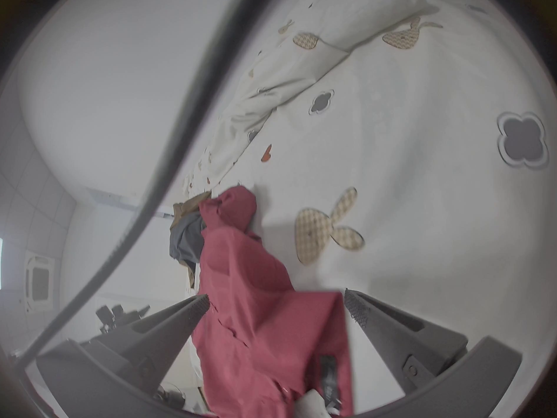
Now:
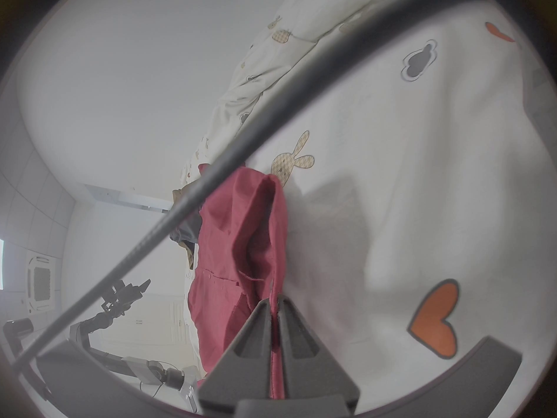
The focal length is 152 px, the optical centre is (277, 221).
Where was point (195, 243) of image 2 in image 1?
[196, 263]
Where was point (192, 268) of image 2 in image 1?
[193, 287]
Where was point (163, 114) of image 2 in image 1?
[165, 122]
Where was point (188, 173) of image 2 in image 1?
[190, 183]
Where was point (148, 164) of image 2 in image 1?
[150, 172]
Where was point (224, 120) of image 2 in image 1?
[229, 136]
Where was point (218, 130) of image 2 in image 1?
[222, 146]
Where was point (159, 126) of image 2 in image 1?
[161, 134]
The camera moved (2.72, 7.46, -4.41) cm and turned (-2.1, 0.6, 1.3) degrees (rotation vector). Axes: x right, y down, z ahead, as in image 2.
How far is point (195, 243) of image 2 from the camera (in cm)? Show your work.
Match in image 1: (196, 263)
Lens distortion: too large to triangulate
Estimated depth ~ 71.4 cm
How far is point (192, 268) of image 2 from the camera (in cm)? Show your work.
Match in image 1: (193, 287)
Lens distortion: too large to triangulate
Estimated depth ~ 71.5 cm
